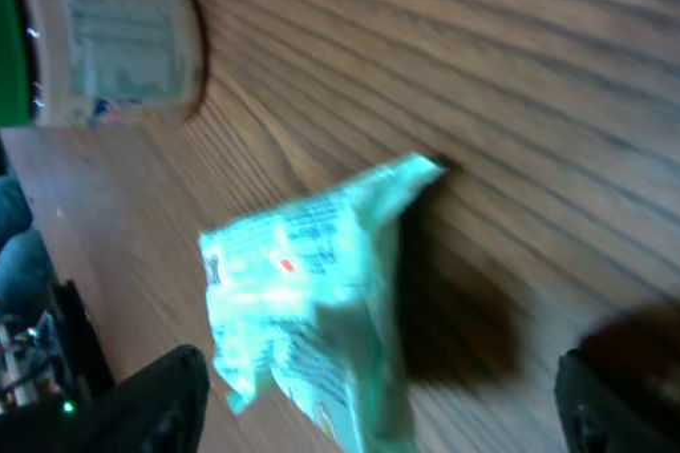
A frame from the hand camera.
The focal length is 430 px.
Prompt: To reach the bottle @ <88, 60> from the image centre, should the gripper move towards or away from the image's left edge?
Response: towards

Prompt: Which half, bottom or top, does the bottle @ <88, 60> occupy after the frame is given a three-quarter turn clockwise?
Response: bottom

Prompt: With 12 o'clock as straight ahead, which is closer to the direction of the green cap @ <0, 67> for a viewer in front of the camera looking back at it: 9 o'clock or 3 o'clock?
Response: 3 o'clock

